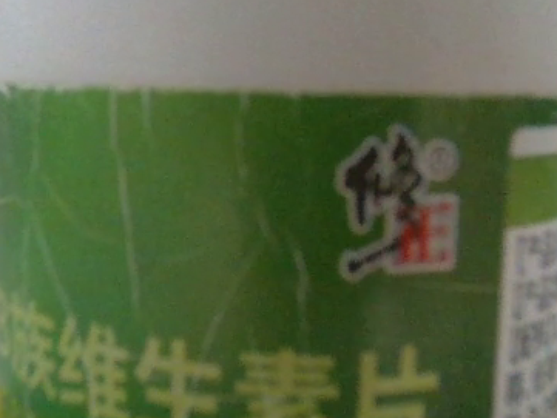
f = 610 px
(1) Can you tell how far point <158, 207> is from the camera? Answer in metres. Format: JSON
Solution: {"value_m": 0.051}
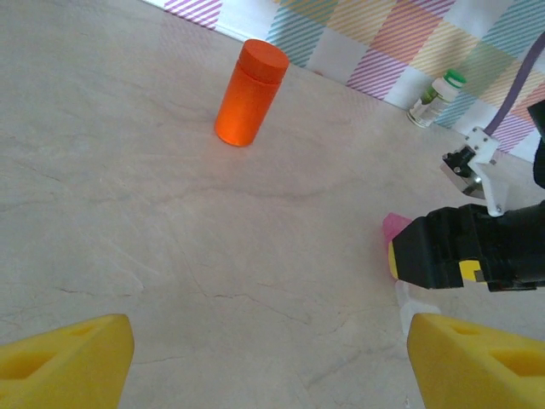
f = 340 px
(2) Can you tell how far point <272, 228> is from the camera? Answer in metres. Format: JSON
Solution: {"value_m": 0.342}
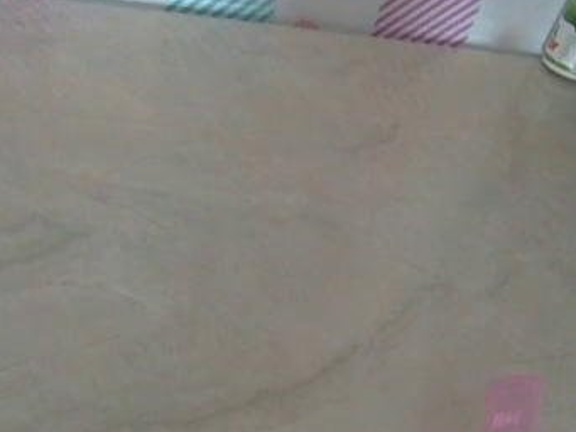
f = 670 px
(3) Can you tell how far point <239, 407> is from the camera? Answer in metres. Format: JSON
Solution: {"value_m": 0.302}
